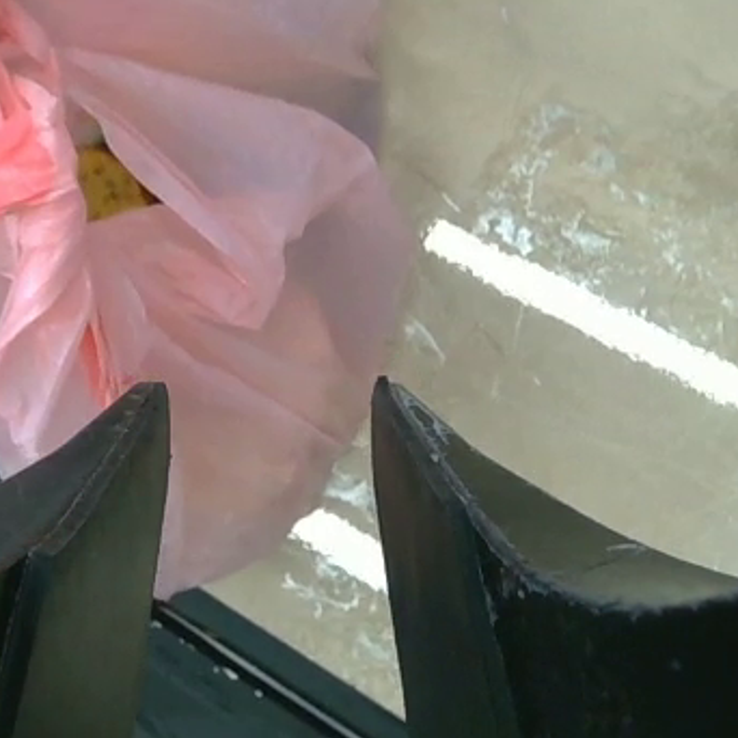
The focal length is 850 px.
In the left-right direction, how far is the bag at (193, 143) from the fingers, in centimetres? Roughly is fine. Don't use digits.
two centimetres left

How far does the TCP still need to travel forward to reach the level of the bag at (193, 143), in centimetres? Roughly is fine. Don't use digits.
eleven centimetres

